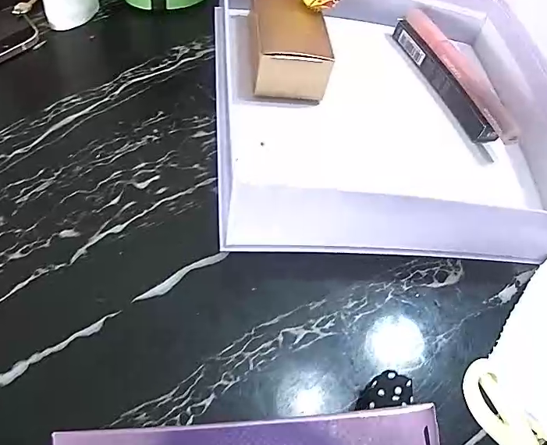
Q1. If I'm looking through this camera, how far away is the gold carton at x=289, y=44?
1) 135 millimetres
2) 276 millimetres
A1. 2)

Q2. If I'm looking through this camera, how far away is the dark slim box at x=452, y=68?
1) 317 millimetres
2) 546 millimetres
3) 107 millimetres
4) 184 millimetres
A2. 1)

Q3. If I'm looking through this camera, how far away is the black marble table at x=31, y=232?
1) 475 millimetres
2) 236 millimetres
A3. 2)

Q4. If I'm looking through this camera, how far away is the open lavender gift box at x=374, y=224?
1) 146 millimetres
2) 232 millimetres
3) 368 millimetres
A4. 2)

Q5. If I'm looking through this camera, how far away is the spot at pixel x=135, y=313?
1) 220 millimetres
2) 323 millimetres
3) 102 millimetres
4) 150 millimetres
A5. 1)

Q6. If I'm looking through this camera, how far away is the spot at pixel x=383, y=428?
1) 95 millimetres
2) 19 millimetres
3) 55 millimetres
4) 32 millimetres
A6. 1)

